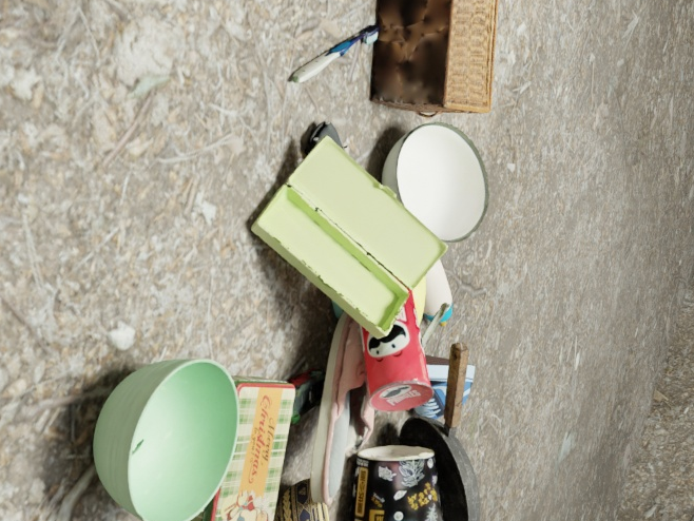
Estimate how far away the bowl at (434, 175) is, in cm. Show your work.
Edges: (397, 141), (479, 224)
True size parallel to the image plane: about 14.9 cm
Size in pixels = sqrt((479 - 397)^2 + (224 - 141)^2) = 117 px
Focal length: about 970 px
Distance = focal length * true size / size in pixels = 970 * 14.9 / 117 = 123.5 cm
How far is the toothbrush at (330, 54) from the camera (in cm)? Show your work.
Edges: (288, 81), (380, 29)
True size parallel to the image plane: about 11.6 cm
Size in pixels = sqrt((380 - 288)^2 + (81 - 29)^2) = 106 px
Distance = focal length * true size / size in pixels = 970 * 11.6 / 106 = 106.2 cm
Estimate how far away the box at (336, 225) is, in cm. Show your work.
Edges: (286, 180), (413, 289)
True size parallel to the image plane: about 17.9 cm
Size in pixels = sqrt((413 - 286)^2 + (289 - 180)^2) = 167 px
Distance = focal length * true size / size in pixels = 970 * 17.9 / 167 = 104.0 cm
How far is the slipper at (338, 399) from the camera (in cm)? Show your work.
Edges: (355, 321), (328, 506)
True size parallel to the image plane: about 21.6 cm
Size in pixels = sqrt((355 - 328)^2 + (506 - 321)^2) = 187 px
Distance = focal length * true size / size in pixels = 970 * 21.6 / 187 = 112.0 cm
